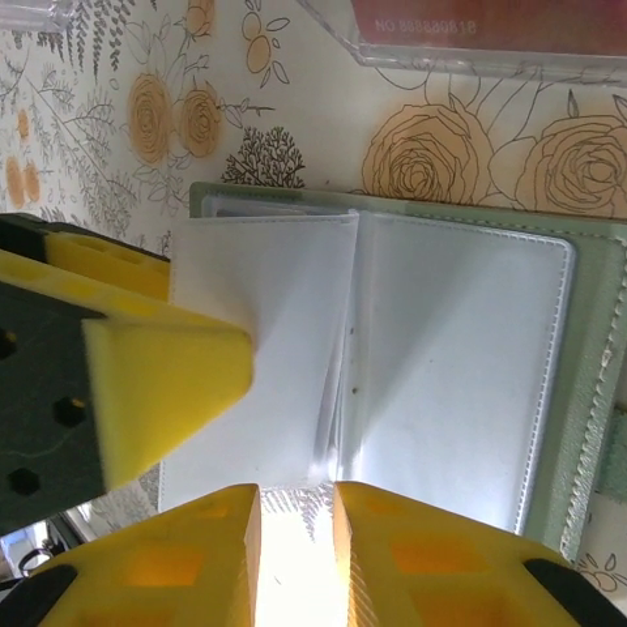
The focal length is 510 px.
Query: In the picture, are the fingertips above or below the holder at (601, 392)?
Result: Below
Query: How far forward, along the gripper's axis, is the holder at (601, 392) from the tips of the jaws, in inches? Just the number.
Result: 1.1
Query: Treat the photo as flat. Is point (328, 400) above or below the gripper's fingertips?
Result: Above
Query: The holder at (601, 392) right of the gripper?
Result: Yes
